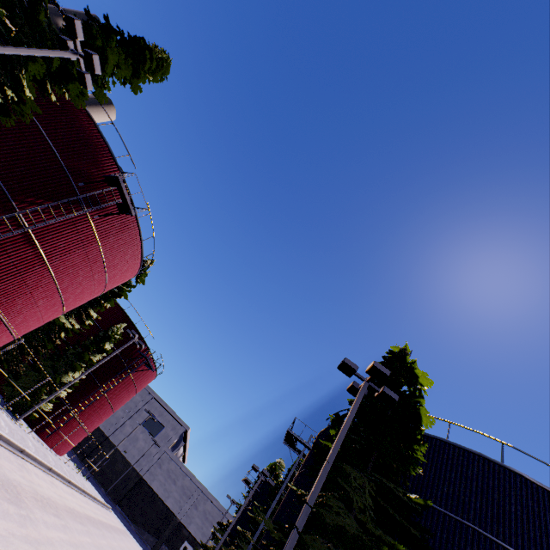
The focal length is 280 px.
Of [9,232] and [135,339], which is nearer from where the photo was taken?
[9,232]

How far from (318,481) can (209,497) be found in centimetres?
5521

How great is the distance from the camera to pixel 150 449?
53250 mm

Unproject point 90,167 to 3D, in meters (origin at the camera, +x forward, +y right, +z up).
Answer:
(17.09, -11.46, 6.70)

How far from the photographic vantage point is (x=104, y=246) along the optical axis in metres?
19.0

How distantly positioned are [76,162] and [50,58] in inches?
211

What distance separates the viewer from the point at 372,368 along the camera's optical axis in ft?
34.2

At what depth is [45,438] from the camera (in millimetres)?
26844

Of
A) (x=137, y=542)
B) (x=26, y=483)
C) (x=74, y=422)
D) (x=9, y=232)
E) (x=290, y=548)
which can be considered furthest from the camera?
(x=137, y=542)

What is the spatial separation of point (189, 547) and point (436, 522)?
189 ft

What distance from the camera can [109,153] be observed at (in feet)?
58.7

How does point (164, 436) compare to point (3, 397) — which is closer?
point (3, 397)

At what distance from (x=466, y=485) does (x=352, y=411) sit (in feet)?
21.9

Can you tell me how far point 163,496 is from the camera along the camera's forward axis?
4906cm

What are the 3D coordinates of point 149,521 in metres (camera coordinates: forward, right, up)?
(49.28, -22.56, -44.12)

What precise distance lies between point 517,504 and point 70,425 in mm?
36143

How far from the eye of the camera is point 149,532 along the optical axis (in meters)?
48.4

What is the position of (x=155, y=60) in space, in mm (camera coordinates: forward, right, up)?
(16688, -7223, 13011)

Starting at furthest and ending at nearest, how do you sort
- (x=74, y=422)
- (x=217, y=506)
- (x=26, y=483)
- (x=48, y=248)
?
(x=217, y=506), (x=74, y=422), (x=48, y=248), (x=26, y=483)

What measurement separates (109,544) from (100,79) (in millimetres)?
30362

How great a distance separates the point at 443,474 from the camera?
1205cm

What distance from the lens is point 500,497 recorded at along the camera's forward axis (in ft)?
36.3
